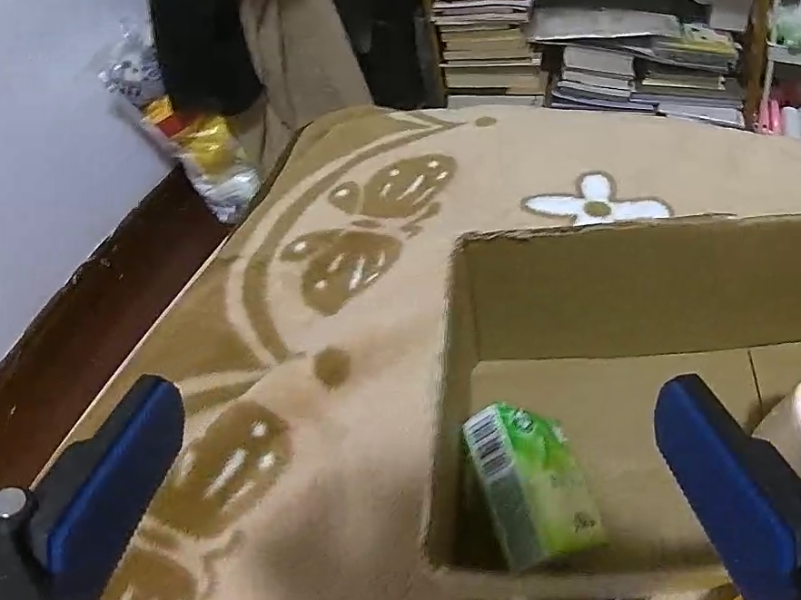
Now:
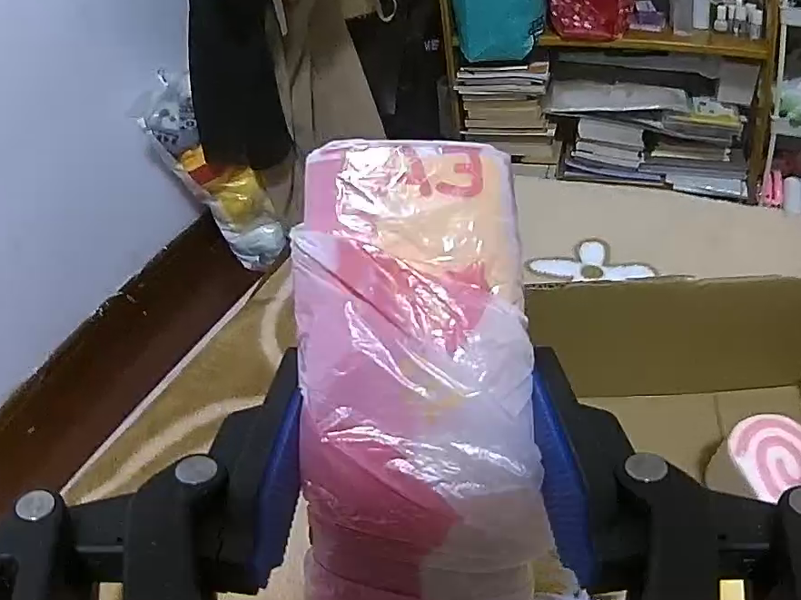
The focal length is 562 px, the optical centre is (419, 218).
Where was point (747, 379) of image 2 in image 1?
[788, 331]
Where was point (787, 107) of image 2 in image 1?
[785, 34]
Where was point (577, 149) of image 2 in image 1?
[564, 79]
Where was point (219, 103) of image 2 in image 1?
[182, 48]
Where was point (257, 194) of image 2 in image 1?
[229, 142]
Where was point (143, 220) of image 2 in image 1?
[109, 181]
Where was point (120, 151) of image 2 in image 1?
[79, 110]
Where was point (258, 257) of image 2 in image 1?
[234, 208]
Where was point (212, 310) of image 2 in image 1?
[190, 268]
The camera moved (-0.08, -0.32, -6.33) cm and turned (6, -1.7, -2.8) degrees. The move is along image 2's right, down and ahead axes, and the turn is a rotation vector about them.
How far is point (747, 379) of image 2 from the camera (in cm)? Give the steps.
In image 1: (788, 331)
Lens distortion: too large to triangulate
Depth by eye ≈ 32.4 cm
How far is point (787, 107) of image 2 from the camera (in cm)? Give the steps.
In image 1: (785, 34)
Lens distortion: too large to triangulate
Depth by eye ≈ 94.8 cm
